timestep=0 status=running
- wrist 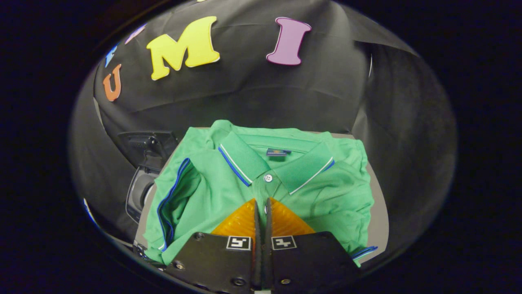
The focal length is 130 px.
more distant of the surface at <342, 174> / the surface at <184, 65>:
surface at <184, 65>
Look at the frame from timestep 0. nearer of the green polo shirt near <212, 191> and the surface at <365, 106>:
green polo shirt near <212, 191>
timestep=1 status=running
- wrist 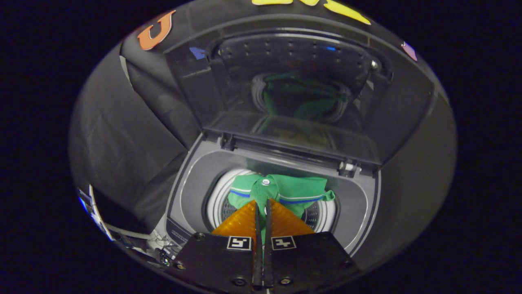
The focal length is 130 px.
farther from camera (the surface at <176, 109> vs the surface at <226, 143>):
surface at <176, 109>
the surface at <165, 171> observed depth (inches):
34.9
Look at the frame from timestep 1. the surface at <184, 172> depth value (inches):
8.2
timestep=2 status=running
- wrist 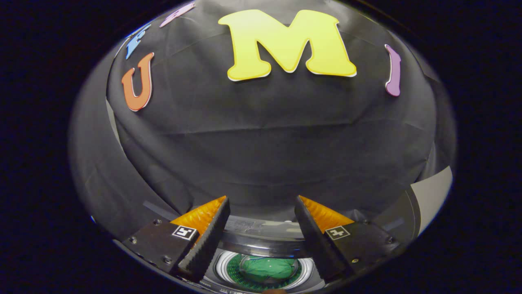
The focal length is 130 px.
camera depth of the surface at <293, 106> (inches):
14.0
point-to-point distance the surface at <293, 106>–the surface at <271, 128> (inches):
4.3
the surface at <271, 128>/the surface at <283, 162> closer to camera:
surface at <271, 128>
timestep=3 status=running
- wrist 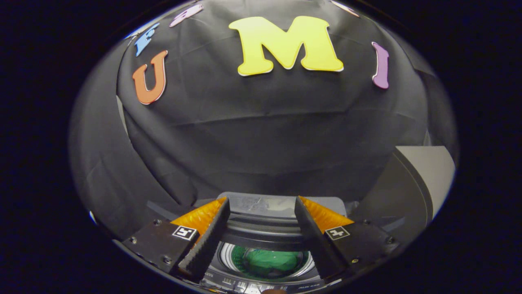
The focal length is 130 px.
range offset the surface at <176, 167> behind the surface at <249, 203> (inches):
16.1
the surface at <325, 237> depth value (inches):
2.5
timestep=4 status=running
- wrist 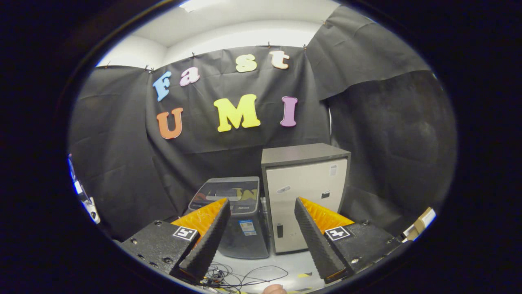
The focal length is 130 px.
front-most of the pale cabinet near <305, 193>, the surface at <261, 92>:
pale cabinet near <305, 193>
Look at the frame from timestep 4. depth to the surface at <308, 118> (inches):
42.2
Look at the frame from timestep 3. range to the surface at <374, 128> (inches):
17.3
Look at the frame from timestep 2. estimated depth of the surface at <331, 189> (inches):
23.0
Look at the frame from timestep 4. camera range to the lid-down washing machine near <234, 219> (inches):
20.0
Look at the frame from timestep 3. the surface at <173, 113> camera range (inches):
19.0
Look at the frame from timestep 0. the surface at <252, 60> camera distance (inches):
15.5
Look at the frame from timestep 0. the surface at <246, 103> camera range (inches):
22.1
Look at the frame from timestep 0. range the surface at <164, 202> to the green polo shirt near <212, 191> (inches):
2.5
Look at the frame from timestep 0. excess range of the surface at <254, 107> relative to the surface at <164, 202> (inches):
18.8
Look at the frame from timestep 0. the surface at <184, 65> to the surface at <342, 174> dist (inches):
25.7
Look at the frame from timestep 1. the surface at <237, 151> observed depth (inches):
8.3
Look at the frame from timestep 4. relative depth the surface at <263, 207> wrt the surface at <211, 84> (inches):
-11.3
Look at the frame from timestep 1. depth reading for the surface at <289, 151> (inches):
7.6
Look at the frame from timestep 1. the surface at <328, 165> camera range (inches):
6.9
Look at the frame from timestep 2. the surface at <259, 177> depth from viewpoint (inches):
22.0
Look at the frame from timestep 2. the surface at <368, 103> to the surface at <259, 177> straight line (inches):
21.7
